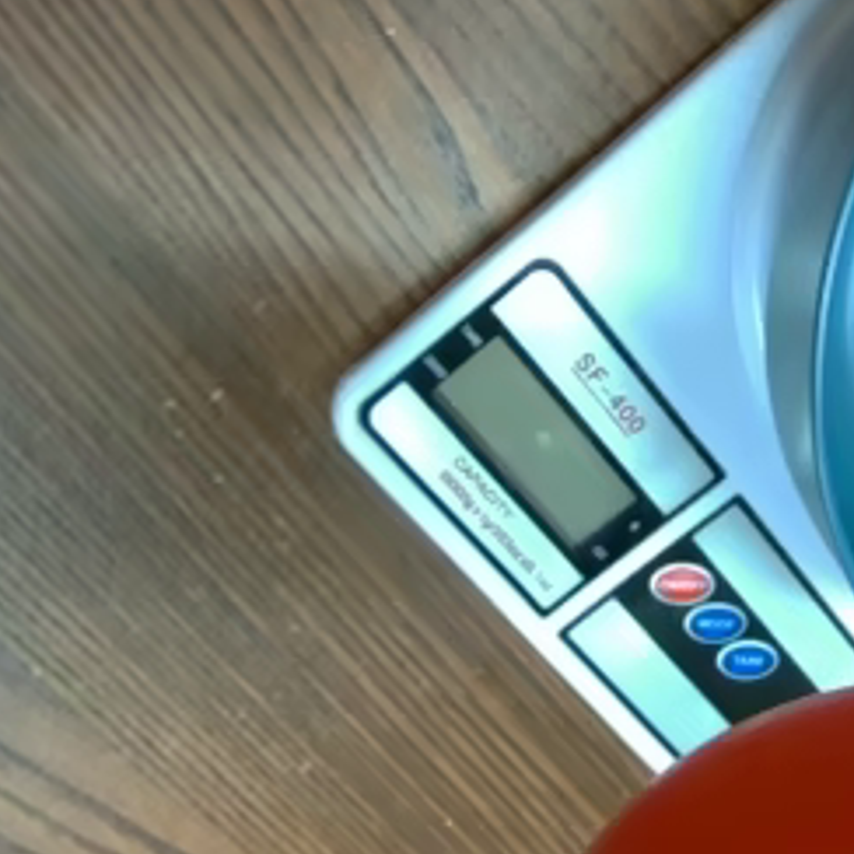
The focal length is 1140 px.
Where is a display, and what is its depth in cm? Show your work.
Pixel: (498, 400)
Endpoints: (464, 361), (604, 527)
Apparent size = sqrt((604 - 464)**2 + (527 - 361)**2) = 217 px
Real size ~ 5.1 cm
Distance = focal length * real size / apparent size = 1140 * 5.1 / 217 = 26.8 cm
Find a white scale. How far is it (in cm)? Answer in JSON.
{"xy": [575, 418], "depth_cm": 25.7}
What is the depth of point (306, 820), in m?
0.30
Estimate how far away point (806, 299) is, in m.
0.18
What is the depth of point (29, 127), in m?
0.23
